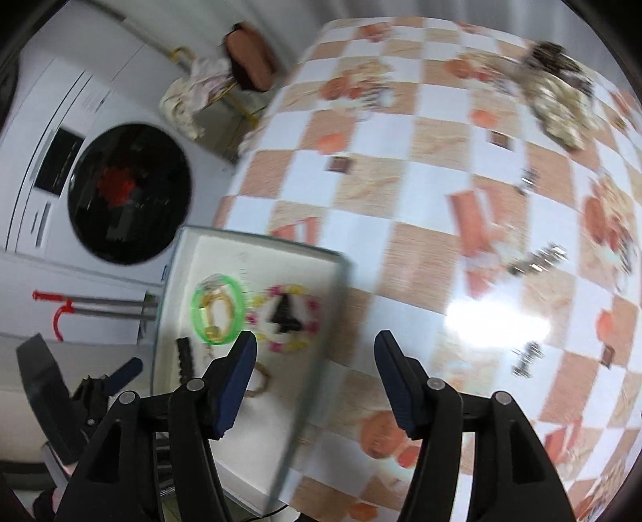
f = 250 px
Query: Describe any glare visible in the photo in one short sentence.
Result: A bright white reflection shines on the tabletop at the right.
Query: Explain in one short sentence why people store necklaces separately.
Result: Keeping necklaces apart helps stop their chains from tangling.
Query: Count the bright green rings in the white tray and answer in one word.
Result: One
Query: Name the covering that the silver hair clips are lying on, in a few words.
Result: A checkered, fruit-patterned tablecloth
Query: distance from the checkered tablecloth at (421, 192) to the spot at pixel (262, 371) in mm?
Result: 225 mm.
